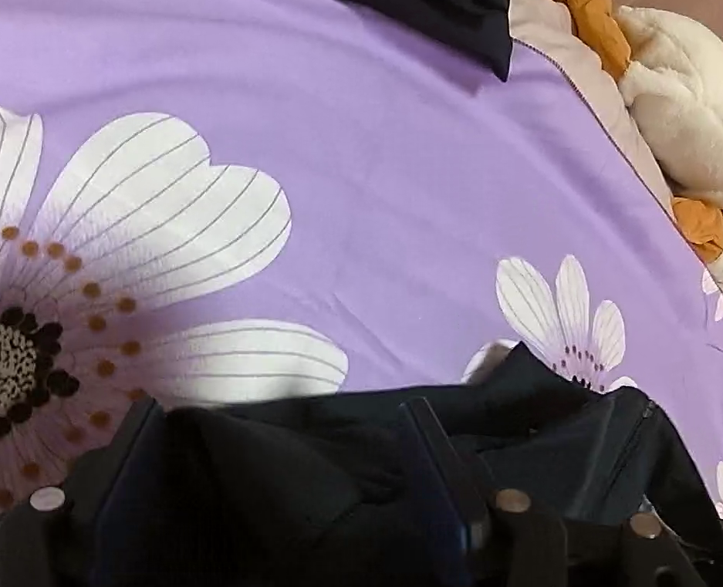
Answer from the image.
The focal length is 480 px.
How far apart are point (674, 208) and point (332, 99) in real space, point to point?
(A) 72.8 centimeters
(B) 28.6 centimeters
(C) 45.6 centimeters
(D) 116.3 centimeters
C
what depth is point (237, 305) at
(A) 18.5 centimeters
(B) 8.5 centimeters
A
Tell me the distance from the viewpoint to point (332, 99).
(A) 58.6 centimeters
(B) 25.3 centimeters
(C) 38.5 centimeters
B
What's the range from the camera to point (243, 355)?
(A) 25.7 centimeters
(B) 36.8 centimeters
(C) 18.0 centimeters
C
